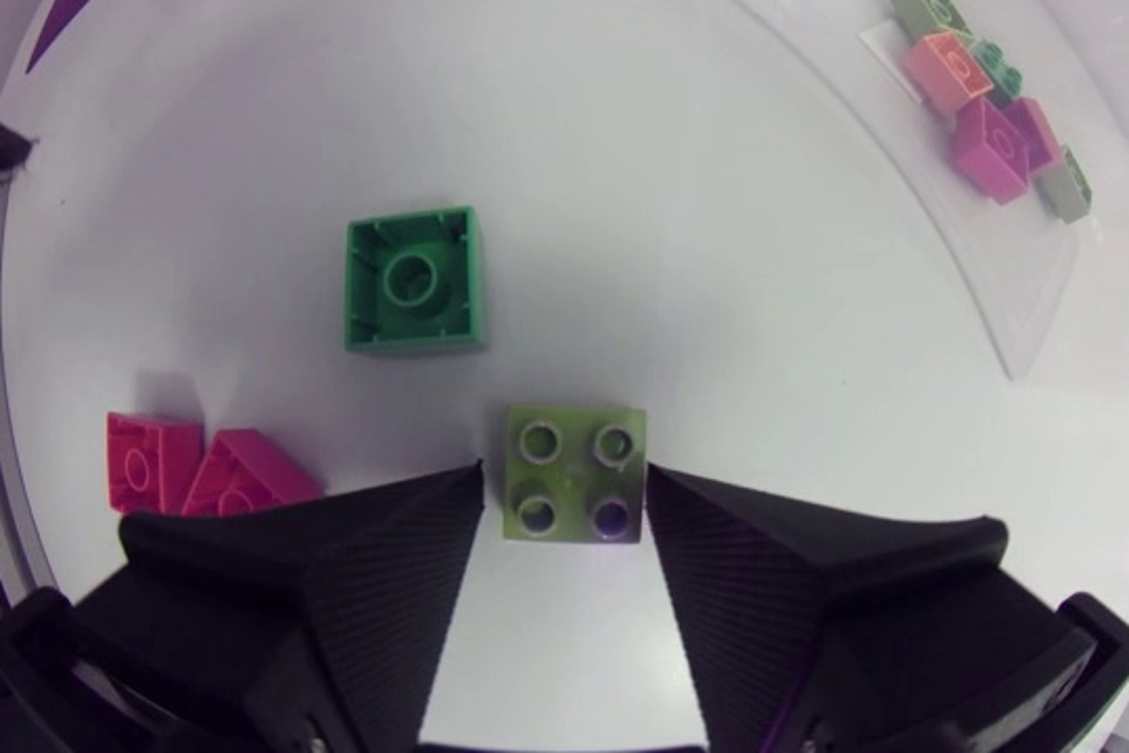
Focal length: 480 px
required jaw opening for the olive-green brick (inches):
1.2
range to the olive-green brick (inches):
4.0
